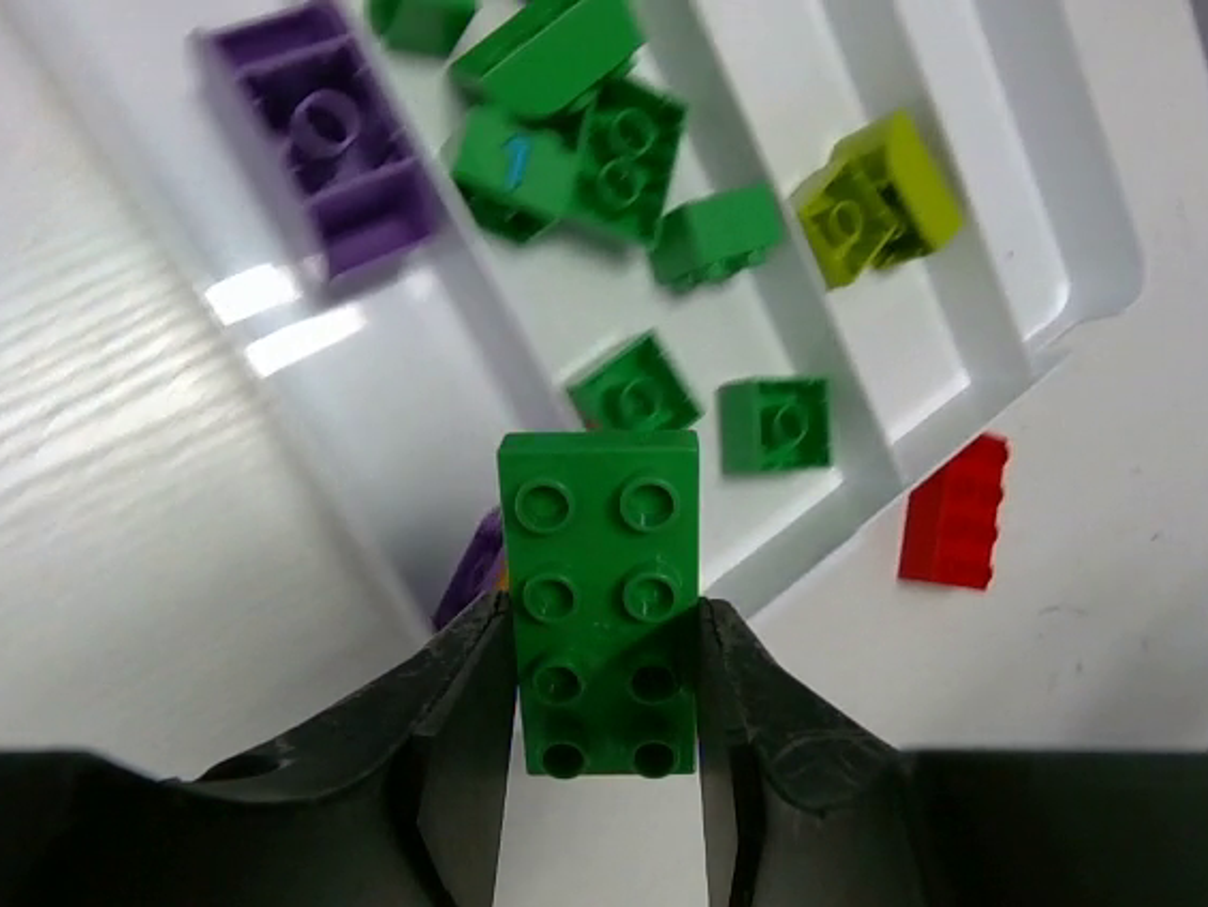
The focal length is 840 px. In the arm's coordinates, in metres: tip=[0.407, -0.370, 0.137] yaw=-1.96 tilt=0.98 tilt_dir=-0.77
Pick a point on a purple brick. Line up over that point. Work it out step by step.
Purple brick: at (323, 140)
Spot straight below the gripper: (608, 615)
Offset right in the image ≈ -0.038 m
Offset up in the image ≈ 0.108 m
Image right, in the arm's axes = (cos(yaw), sin(yaw)) = (cos(-1.96), sin(-1.96)) = (-0.379, -0.925)
Image up, in the arm's axes = (-sin(yaw), cos(yaw)) = (0.925, -0.379)
Move = offset right × image right + offset up × image up = -0.038 × (-0.379, -0.925) + 0.108 × (0.925, -0.379) = (0.114, -0.006) m
Goal = tip + move = (0.407, -0.370) + (0.114, -0.006) = (0.521, -0.376) m
Length of the move = √(0.114² + (-0.006)²) = 0.114 m
Lined up to begin with (within 0.02 m)? 0.114 ≥ 0.02, so no
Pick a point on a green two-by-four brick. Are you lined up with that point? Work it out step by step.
Green two-by-four brick: at (601, 525)
Spot straight below the gripper: (608, 615)
Offset right in the image ≈ -0.007 m
Offset up in the image ≈ 0.017 m
Image right, in the arm's axes = (cos(yaw), sin(yaw)) = (cos(-1.96), sin(-1.96)) = (-0.379, -0.925)
Image up, in the arm's axes = (-sin(yaw), cos(yaw)) = (0.925, -0.379)
Move = offset right × image right + offset up × image up = -0.007 × (-0.379, -0.925) + 0.017 × (0.925, -0.379) = (0.018, 0.000) m
Goal = tip + move = (0.407, -0.370) + (0.018, 0.000) = (0.425, -0.370) m
Length of the move = √(0.018² + 0.000²) = 0.018 m
Lined up (within 0.02 m)? 0.018 < 0.02, so yes
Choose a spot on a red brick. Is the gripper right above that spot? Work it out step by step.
Red brick: at (958, 516)
Spot straight below the gripper: (608, 615)
Offset right in the image ≈ 0.203 m
Offset up in the image ≈ 0.017 m
Image right, in the arm's axes = (cos(yaw), sin(yaw)) = (cos(-1.96), sin(-1.96)) = (-0.379, -0.925)
Image up, in the arm's axes = (-sin(yaw), cos(yaw)) = (0.925, -0.379)
Move = offset right × image right + offset up × image up = 0.203 × (-0.379, -0.925) + 0.017 × (0.925, -0.379) = (-0.061, -0.194) m
Goal = tip + move = (0.407, -0.370) + (-0.061, -0.194) = (0.346, -0.564) m
Length of the move = √((-0.061)² + (-0.194)²) = 0.203 m
Lined up (within 0.02 m)? 0.203 ≥ 0.02, so no
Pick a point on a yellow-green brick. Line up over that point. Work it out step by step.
Yellow-green brick: at (873, 204)
Spot straight below the gripper: (608, 615)
Offset right in the image ≈ 0.146 m
Offset up in the image ≈ 0.127 m
Image right, in the arm's axes = (cos(yaw), sin(yaw)) = (cos(-1.96), sin(-1.96)) = (-0.379, -0.925)
Image up, in the arm's axes = (-sin(yaw), cos(yaw)) = (0.925, -0.379)
Move = offset right × image right + offset up × image up = 0.146 × (-0.379, -0.925) + 0.127 × (0.925, -0.379) = (0.062, -0.183) m
Goal = tip + move = (0.407, -0.370) + (0.062, -0.183) = (0.469, -0.553) m
Length of the move = √(0.062² + (-0.183)²) = 0.193 m
Lined up to begin with (within 0.02 m)? 0.193 ≥ 0.02, so no
